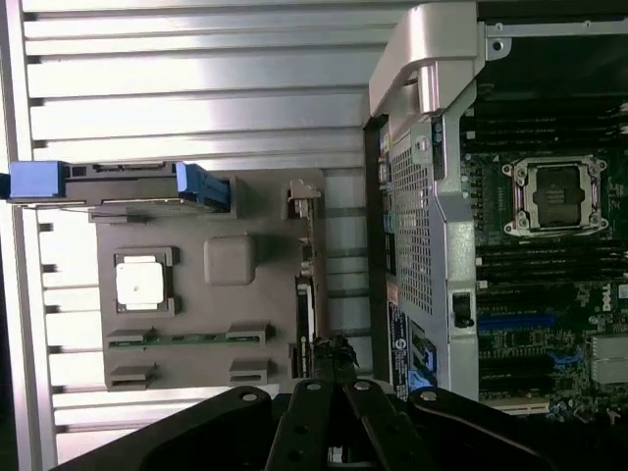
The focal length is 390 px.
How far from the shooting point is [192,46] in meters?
0.37

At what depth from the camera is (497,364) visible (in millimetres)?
368

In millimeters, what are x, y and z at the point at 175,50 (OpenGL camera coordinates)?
(-132, 182, -368)

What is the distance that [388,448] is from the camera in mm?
76

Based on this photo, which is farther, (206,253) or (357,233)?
(357,233)

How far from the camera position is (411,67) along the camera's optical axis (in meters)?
0.22

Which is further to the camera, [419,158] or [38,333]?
[38,333]

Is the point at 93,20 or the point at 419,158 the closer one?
the point at 419,158

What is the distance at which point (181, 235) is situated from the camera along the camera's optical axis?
14.50 inches

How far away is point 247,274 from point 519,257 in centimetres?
26.6

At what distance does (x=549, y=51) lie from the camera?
23.7 cm

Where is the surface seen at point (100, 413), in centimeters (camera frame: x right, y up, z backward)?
(-21.1, -17.3, -38.0)

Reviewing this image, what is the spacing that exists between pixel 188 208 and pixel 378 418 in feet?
0.75

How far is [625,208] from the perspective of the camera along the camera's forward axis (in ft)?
1.21

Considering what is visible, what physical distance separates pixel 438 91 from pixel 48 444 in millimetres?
467

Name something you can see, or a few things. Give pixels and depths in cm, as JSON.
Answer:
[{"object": "gpu", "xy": [307, 279], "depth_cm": 30.8}]

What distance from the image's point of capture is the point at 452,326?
0.21m

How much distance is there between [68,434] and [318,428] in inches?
16.25
